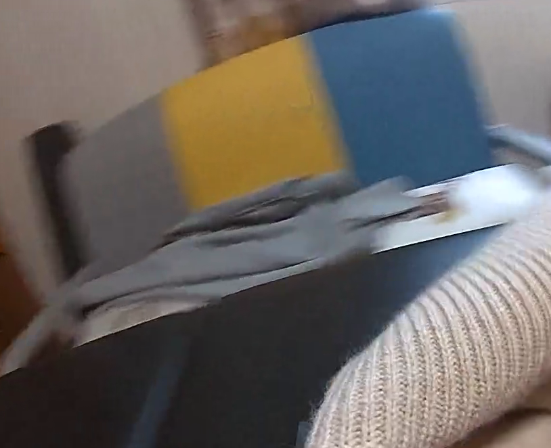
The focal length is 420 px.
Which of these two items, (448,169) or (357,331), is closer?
(357,331)

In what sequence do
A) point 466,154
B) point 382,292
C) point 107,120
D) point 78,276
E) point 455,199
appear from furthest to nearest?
point 107,120
point 78,276
point 466,154
point 455,199
point 382,292

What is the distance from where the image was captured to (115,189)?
43.92 inches

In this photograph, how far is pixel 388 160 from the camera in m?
0.973

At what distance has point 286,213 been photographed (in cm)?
92.9

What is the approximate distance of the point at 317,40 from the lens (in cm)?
98.5

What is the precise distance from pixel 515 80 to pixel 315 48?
0.674m

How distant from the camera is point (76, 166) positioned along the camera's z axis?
3.746 feet

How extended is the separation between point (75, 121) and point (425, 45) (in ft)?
3.614

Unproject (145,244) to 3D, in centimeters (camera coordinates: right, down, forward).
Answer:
(-35.7, 4.5, 112.1)

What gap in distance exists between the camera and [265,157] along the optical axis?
102.2cm

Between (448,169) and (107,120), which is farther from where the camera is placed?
(107,120)

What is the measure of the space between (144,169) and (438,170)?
748 mm

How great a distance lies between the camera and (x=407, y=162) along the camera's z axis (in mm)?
967

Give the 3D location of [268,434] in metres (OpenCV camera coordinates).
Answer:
(-0.008, 0.161, 0.296)

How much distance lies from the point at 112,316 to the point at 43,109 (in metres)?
0.872

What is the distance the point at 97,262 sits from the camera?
1169 millimetres

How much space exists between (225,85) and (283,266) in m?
0.519

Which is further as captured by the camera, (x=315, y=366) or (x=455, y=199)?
(x=455, y=199)

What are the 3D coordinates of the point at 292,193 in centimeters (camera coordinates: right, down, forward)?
(3.6, -6.7, 90.7)

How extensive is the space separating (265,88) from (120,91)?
551 mm

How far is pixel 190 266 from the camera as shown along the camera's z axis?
34.70 inches

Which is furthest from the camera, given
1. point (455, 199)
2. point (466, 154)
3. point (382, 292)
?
point (466, 154)
